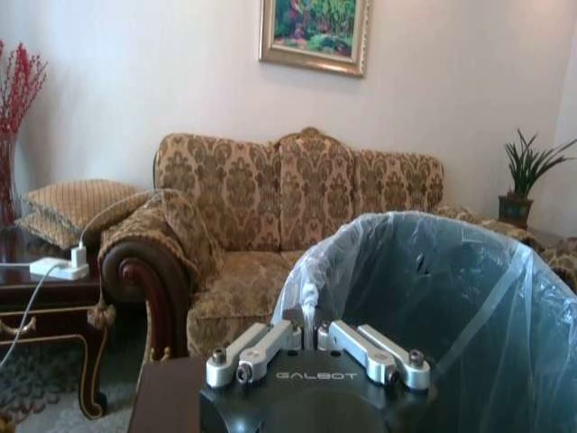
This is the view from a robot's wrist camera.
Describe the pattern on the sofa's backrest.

It has an ornate, dark floral damask pattern on a lighter tan background.

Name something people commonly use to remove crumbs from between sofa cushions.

A handheld vacuum cleaner

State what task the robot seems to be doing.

The gripper is at the rim of a plastic-lined bin, so it seems to be handling the bin liner, though the exact step isn't clear.

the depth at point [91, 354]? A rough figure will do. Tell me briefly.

The estimated depth of point [91, 354] from the camera is 4 ft.

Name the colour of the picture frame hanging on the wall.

Gold

